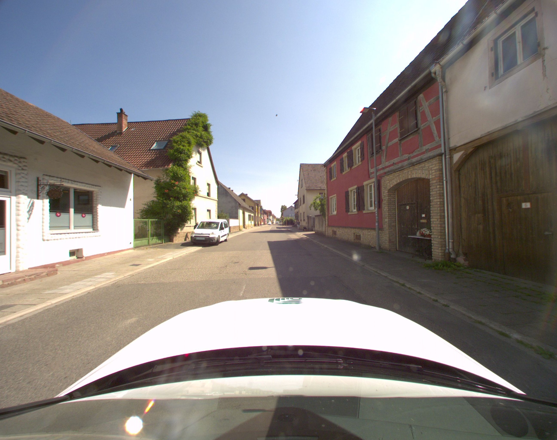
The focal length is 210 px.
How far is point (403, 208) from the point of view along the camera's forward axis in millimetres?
8698

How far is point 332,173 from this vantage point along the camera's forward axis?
16.9 m

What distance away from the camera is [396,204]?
9.15 metres

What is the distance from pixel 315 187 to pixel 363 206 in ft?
61.6

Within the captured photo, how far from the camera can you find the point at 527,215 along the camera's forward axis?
4.62 m

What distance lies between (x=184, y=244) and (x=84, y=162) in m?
6.99

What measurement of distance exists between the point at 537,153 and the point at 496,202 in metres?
1.22

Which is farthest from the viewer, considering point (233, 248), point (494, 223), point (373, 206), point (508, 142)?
point (233, 248)

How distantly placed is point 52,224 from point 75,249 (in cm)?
138

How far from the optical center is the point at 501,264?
5136mm

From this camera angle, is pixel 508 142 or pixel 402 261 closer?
pixel 508 142

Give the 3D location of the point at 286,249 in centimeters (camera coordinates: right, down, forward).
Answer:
(24, 161, 1088)

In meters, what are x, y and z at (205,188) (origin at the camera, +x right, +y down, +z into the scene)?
(-7.55, -2.90, 20.38)

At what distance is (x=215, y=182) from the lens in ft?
75.0

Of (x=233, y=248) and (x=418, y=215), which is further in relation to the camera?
(x=233, y=248)

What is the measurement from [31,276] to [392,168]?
12.6 metres

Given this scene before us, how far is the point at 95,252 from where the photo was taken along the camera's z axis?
8.87 m

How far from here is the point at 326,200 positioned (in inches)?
717

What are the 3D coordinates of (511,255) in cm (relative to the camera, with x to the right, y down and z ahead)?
(543, 86, 493)

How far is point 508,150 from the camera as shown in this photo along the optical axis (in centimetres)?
493

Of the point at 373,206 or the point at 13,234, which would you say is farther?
the point at 373,206

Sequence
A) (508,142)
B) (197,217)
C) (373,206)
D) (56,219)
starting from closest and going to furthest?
(508,142) < (56,219) < (373,206) < (197,217)

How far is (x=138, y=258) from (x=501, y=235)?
1217cm
